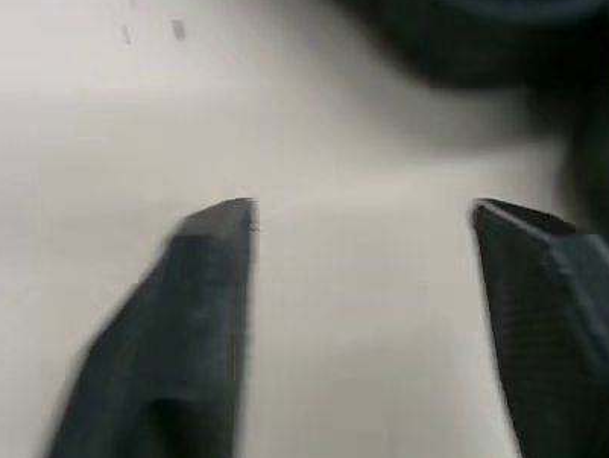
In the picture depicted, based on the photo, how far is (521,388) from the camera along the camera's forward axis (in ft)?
0.242

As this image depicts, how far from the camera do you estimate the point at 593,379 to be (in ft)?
0.188

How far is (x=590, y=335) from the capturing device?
5.9 centimetres

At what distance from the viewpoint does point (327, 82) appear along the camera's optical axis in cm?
14.4

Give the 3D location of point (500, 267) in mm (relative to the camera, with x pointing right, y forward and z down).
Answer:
(29, 86, 6)

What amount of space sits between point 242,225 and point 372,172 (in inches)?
2.20

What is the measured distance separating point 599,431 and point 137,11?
0.145 metres

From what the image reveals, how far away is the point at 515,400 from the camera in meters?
0.075

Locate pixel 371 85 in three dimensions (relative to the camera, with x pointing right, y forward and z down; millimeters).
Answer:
(16, 145, -34)

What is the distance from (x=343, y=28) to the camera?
0.510ft

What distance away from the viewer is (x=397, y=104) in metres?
0.142

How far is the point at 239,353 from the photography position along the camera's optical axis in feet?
0.228

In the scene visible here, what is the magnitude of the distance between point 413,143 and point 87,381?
94 millimetres

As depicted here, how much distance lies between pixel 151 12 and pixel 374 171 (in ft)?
0.245

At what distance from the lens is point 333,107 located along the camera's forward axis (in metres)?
0.140

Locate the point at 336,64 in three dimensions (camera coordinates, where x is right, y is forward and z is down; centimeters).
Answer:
(0.8, 14.8, -4.0)
